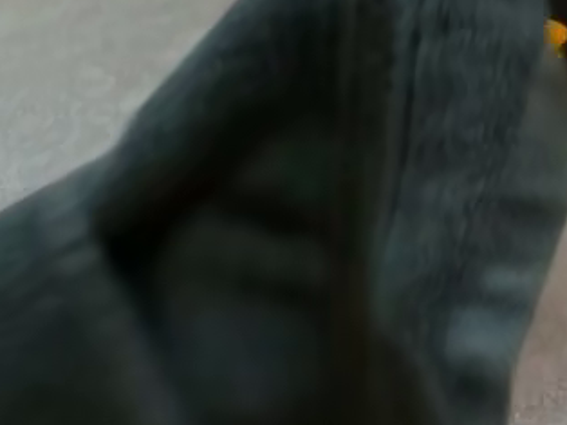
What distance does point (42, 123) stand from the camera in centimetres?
58.5

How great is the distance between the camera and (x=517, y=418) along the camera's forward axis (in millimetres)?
511

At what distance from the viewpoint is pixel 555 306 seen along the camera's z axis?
0.569 m

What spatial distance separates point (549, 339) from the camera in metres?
0.552

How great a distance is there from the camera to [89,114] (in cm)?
59.7

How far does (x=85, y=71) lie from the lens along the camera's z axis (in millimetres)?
632
